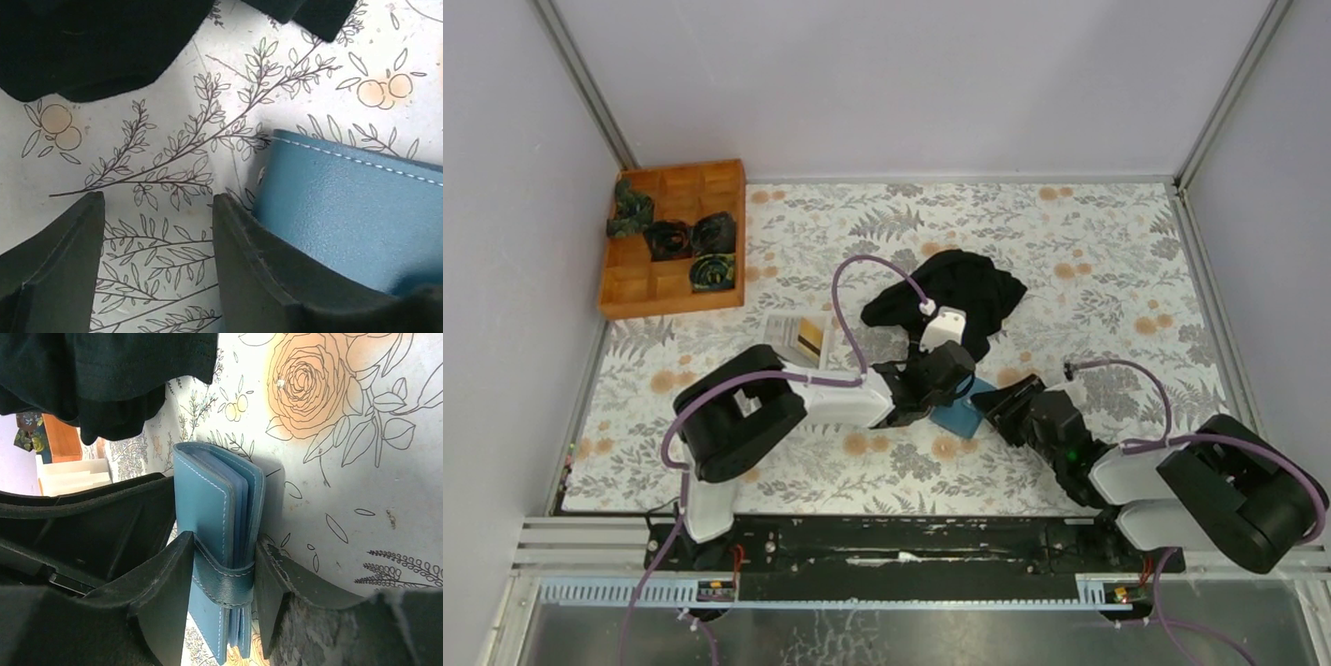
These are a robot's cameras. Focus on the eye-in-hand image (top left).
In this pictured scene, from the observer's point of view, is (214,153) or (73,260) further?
(214,153)

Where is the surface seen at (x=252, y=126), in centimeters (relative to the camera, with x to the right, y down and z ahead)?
(1.0, -1.3, 15.5)

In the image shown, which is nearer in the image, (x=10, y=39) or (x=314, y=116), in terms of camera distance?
(x=10, y=39)

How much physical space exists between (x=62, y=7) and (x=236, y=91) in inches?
2.93

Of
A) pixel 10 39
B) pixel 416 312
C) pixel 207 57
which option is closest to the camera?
pixel 416 312

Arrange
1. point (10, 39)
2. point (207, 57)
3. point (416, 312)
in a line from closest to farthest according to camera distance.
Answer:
point (416, 312), point (10, 39), point (207, 57)

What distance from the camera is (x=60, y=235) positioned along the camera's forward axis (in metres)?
0.100

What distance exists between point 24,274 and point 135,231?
73 millimetres

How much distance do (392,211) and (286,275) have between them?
0.065 meters

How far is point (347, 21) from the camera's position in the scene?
6.19 inches

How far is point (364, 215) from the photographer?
139mm

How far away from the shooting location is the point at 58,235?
0.100 metres

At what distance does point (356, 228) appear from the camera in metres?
0.139

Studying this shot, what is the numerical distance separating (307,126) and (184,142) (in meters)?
0.041

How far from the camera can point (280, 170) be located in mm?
141

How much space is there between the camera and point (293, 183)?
13.9cm

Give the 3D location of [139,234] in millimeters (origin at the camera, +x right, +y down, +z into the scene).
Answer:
(-27, 22, 152)

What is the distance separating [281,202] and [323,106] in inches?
1.53

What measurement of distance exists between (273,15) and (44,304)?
8.0cm

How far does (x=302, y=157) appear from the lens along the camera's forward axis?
0.456ft

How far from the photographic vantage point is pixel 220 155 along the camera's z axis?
154 millimetres

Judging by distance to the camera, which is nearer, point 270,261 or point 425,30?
point 270,261

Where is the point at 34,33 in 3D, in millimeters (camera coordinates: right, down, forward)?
(-38, -27, 89)
